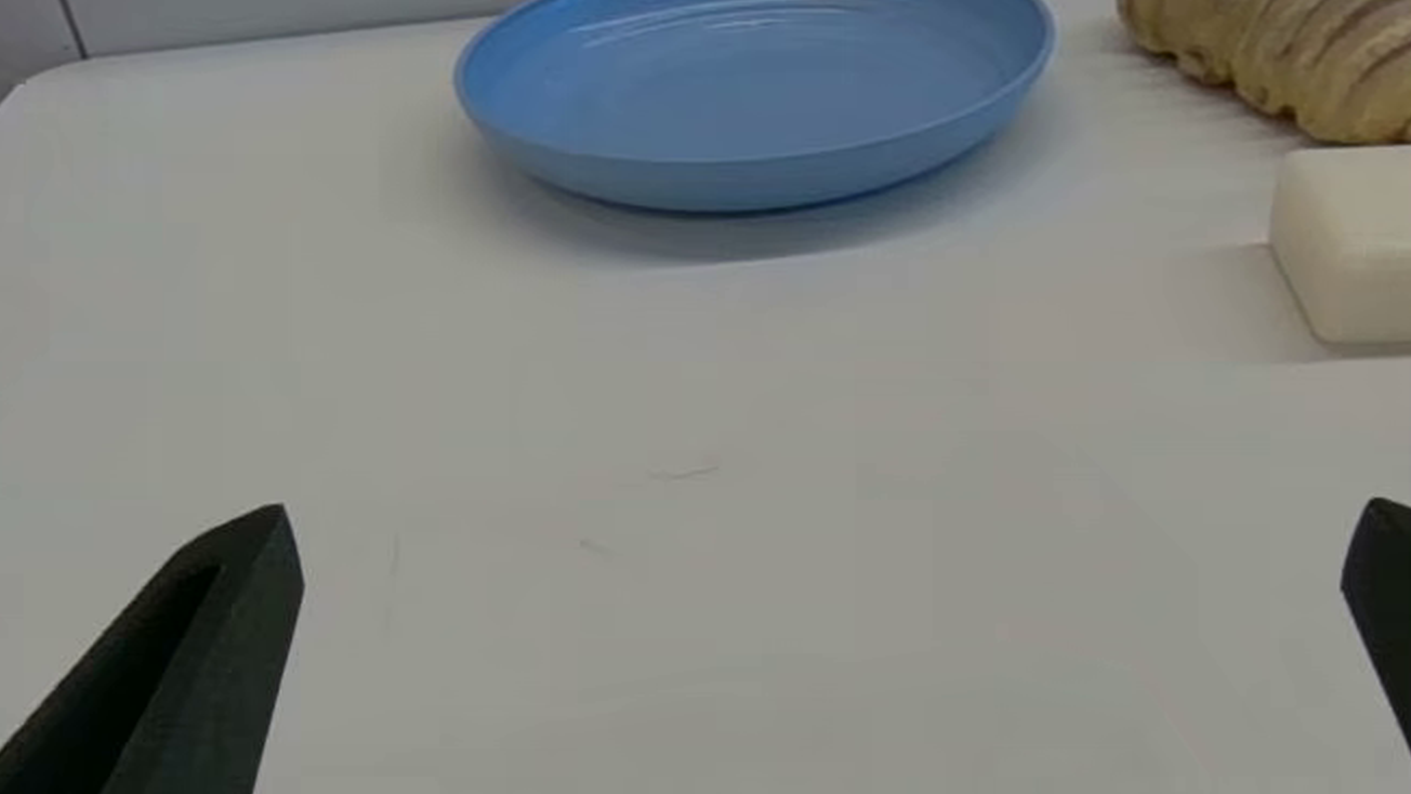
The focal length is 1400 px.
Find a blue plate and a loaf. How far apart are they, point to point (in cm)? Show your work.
Blue plate: pixel (730, 81), depth ≈ 50.6 cm
Loaf: pixel (1297, 16), depth ≈ 42.9 cm
Gap in the image plane ≈ 17.6 cm
Depth gap = 50.6 - 42.9 = 7.7 cm
Total distance = √(gap in the image plane² + depth gap²) = √(17.6² + 7.7²) = 19.2 cm
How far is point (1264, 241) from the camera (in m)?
0.394
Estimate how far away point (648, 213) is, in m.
0.440
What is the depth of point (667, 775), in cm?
26.3
